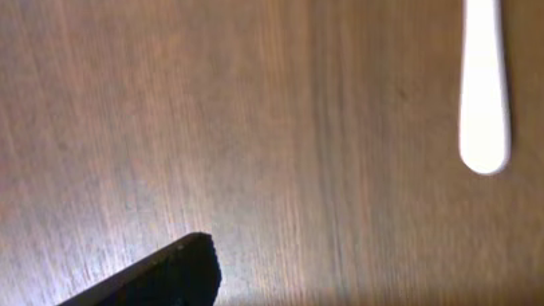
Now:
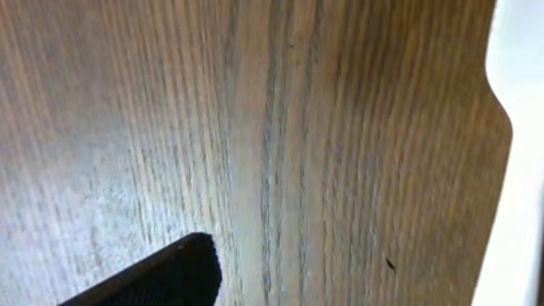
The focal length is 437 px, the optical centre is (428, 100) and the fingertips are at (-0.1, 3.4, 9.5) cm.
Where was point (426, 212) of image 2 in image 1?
[422, 47]
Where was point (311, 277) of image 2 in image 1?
[349, 113]
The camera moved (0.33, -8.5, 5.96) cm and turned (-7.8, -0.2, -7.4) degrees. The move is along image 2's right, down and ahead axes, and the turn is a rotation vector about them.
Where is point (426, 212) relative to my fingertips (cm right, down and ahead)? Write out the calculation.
Same point in image 1: (422, 47)
Lens distortion: small
Corrected for the turn = (422, 47) rotated by (7.8, 0.2, 7.4) degrees = (434, -15)
Parallax in y = -15 − 212 = -227 px
Pixels from centre = -15 − 100 = -115 px
Depth = (focal length × move down − pixels from centre × move ahead) / parallax = (437 × (-8.5) − (-115) × 5.96) / (-227) = (-3714.5 − (-685.4)) / (-227) = -3029.1 / (-227) = 13.3 cm
Right of the camera = (x − centre x) × depth / focal length = (426 − 428) × 13.3 / 437 = -0.1 cm
Down from the camera = (y − centre y) × depth / focal length = (212 − 100) × 13.3 / 437 = 3.4 cm
Offset = (right, down, depth) − fingertips = (-0.1, 3.4, 13.3) − (-0.1, 3.4, 9.5) = (0.0, 0.0, 3.8) cm
Is that point where the fingertips would close? no
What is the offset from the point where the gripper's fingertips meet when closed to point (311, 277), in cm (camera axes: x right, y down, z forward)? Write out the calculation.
Same point in image 1: (349, 113)
Lens distortion: small
Corrected for the turn = (349, 113) rotated by (7.8, 0.2, 7.4) degrees = (353, 43)
Parallax in y = 43 − 277 = -234 px
Pixels from centre = 43 − 100 = -57 px
Depth = (focal length × move down − pixels from centre × move ahead) / parallax = (437 × (-8.5) − (-57) × 5.96) / (-234) = (-3714.5 − (-339.72)) / (-234) = -3374.78 / (-234) = 14.4 cm
Right of the camera = (x − centre x) × depth / focal length = (311 − 428) × 14.4 / 437 = -3.9 cm
Down from the camera = (y − centre y) × depth / focal length = (277 − 100) × 14.4 / 437 = 5.8 cm
Offset = (right, down, depth) − fingertips = (-3.9, 5.8, 14.4) − (-0.1, 3.4, 9.5) = (-3.8, 2.4, 4.9) cm
Is that point where the fingertips would close? no
